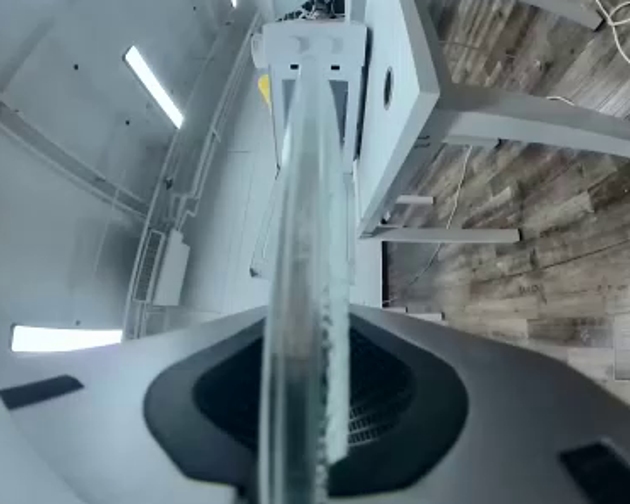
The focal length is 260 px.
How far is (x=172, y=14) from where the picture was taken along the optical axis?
8.249 feet

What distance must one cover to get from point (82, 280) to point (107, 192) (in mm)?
1061

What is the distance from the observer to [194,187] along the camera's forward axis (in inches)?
135.53

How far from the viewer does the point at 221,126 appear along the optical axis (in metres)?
3.759

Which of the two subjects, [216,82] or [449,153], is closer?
[449,153]

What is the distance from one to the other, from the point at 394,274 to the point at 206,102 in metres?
3.833

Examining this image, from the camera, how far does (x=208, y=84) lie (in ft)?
11.508

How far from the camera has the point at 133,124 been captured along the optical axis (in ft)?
8.860

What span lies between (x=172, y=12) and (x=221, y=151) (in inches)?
96.51

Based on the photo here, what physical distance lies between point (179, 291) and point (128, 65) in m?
2.948

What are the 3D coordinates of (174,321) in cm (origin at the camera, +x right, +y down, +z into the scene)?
(-200.7, 108.0, 352.9)

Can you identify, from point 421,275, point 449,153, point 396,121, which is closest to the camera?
point 396,121

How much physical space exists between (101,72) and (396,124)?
355.9 cm

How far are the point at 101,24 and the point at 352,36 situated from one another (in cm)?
344.8

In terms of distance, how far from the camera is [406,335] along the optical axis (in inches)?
3.53

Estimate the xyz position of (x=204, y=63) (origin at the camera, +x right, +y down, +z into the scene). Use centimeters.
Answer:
(-201.6, -324.4, 350.9)

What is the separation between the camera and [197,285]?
3.611m

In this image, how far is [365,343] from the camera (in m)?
0.089

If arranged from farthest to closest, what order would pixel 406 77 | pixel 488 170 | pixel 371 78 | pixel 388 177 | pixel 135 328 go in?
pixel 135 328 → pixel 488 170 → pixel 371 78 → pixel 388 177 → pixel 406 77

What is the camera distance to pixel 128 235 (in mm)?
2940

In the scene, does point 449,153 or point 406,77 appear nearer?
point 406,77

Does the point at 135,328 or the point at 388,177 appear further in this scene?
the point at 135,328

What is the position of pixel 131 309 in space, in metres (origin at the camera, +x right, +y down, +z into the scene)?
(-2.263, 0.828, 2.895)
